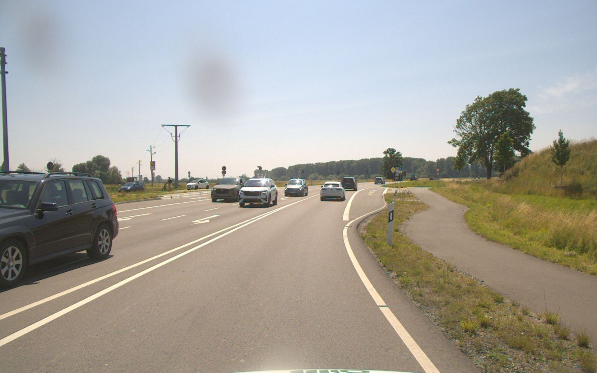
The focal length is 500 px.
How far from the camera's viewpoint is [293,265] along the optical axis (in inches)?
370

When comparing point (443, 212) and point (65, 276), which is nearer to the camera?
point (65, 276)

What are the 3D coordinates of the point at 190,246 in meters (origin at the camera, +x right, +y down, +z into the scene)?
(-2.75, 1.45, 12.21)

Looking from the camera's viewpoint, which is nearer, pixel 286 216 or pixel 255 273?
pixel 255 273

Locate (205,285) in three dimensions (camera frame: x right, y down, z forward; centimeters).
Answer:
(-148, 146, 756)

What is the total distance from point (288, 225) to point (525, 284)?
1055 centimetres

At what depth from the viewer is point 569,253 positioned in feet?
41.1

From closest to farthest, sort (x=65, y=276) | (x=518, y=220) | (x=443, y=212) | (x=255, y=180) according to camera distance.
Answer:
(x=65, y=276), (x=518, y=220), (x=443, y=212), (x=255, y=180)

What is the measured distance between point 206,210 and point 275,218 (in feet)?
19.7

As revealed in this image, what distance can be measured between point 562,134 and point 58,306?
172 feet

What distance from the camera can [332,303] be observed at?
6504mm

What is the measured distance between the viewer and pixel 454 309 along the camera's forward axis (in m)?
6.25

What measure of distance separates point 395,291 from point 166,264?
445cm

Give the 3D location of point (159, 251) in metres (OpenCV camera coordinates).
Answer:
(-3.23, 1.46, 11.24)

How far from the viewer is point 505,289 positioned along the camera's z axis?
8.28 meters

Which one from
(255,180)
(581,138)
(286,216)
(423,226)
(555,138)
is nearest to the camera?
(423,226)

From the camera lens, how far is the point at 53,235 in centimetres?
824

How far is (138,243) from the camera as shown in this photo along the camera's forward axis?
12.7m

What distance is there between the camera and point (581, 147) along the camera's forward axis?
53.4m

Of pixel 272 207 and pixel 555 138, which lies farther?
pixel 555 138

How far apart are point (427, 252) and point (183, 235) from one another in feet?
22.7

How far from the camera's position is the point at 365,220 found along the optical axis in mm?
20970

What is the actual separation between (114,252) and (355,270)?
5005mm
